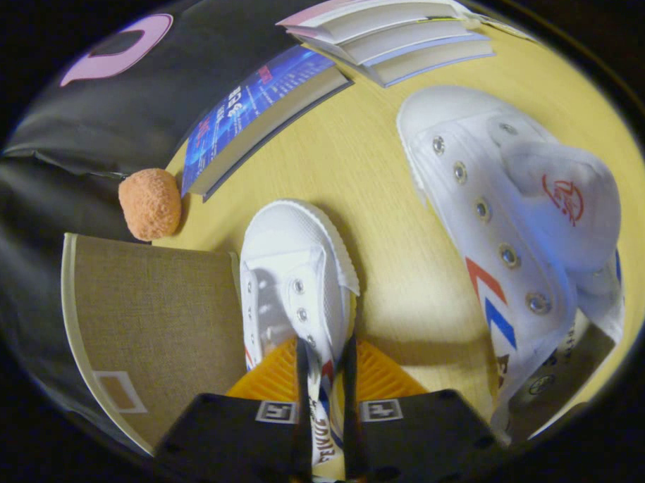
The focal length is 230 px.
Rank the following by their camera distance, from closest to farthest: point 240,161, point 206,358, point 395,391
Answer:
point 395,391, point 206,358, point 240,161

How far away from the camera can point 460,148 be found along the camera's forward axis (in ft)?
0.242

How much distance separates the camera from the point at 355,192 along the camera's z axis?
0.163 m

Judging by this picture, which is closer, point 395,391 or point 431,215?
point 395,391

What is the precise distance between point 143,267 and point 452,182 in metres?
0.203

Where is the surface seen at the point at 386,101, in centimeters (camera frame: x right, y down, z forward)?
(5.4, -14.1, 16.0)

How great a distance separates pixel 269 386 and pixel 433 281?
0.345ft

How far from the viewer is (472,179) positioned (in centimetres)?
7.1

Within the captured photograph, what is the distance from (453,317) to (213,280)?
0.189 m

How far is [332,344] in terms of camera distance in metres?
0.108

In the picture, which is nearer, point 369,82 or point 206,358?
point 206,358

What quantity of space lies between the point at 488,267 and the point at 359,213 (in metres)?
0.100

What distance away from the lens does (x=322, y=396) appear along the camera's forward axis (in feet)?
0.320

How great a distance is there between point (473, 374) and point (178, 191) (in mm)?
500

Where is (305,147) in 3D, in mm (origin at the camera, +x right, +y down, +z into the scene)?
(-16, -103, 203)

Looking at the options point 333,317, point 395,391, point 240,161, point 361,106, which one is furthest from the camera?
point 240,161

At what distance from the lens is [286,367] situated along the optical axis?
100 mm

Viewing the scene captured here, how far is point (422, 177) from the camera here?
0.336ft

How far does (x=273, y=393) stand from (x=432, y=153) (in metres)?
0.139

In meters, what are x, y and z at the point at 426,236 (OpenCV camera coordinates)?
(0.061, -0.004, 0.126)

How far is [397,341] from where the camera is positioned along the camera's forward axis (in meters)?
0.120

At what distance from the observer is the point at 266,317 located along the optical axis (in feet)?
0.452
